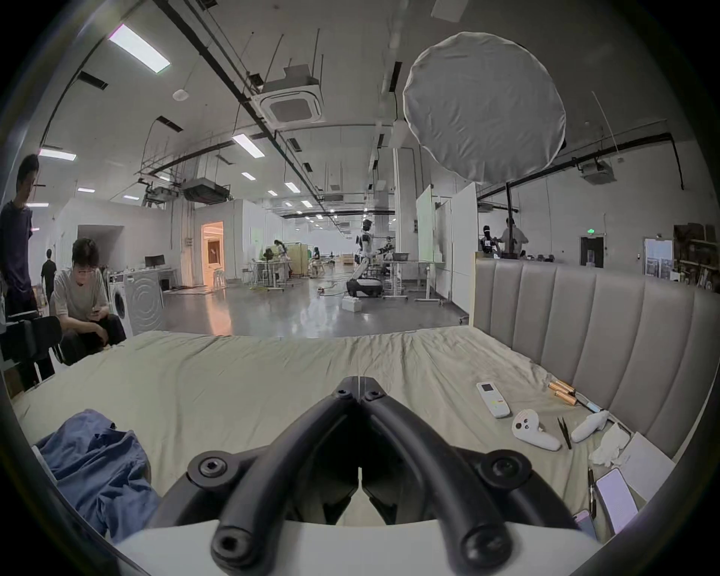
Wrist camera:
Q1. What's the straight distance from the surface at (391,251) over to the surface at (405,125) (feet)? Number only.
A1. 8.5

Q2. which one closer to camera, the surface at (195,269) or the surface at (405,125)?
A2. surface at (405,125)

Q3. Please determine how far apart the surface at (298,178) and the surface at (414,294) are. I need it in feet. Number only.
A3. 18.6

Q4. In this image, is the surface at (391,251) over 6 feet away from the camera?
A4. Yes

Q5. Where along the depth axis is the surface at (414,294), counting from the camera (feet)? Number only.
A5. 14.3

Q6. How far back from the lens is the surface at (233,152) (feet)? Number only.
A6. 16.3

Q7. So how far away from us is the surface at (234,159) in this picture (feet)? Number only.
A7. 17.7

